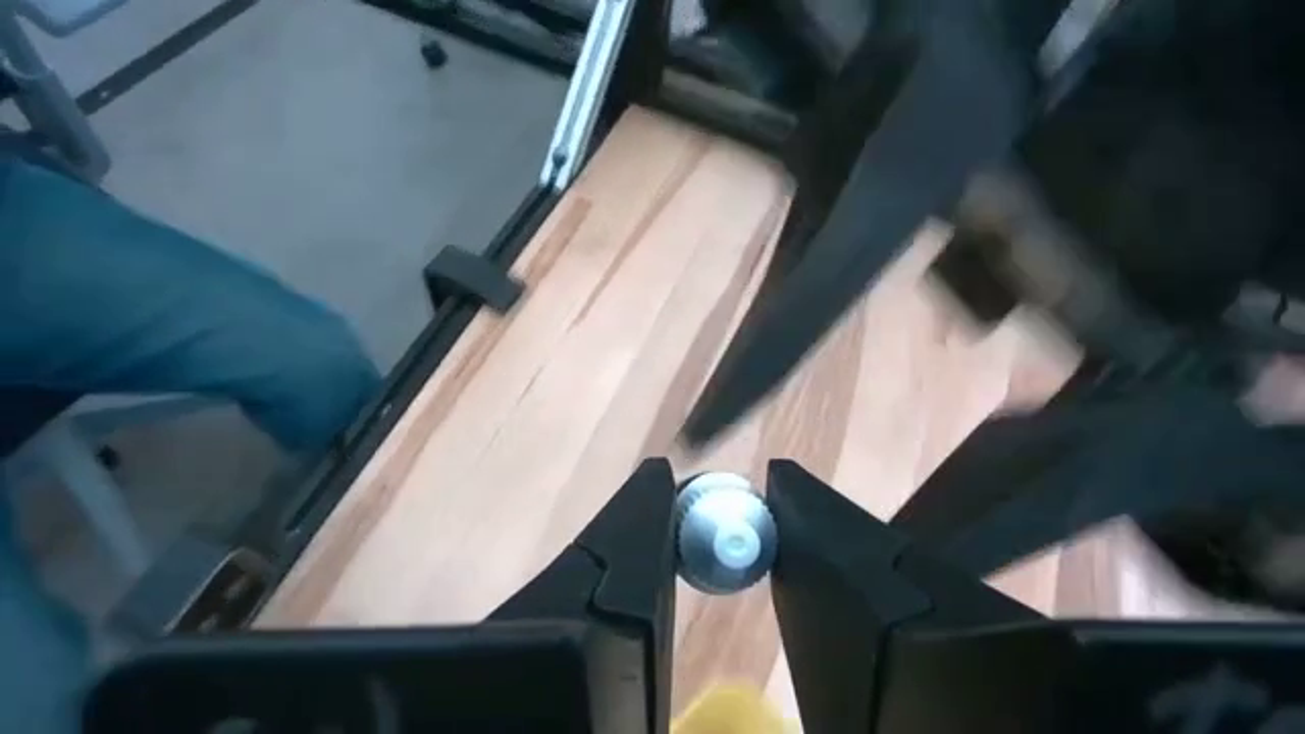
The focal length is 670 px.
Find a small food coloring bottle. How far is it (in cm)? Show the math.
Position in the image: (724, 535)
Opposite edges: (723, 471), (729, 593)
Size in the image = √((729 − 723)² + (593 − 471)²) = 122 px
Physical size ≈ 1.7 cm
Depth = focal length × physical size / size in the image = 670 × 1.7 / 122 = 9.3 cm
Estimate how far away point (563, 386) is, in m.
0.388
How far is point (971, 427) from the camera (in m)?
0.403
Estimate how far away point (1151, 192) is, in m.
0.117
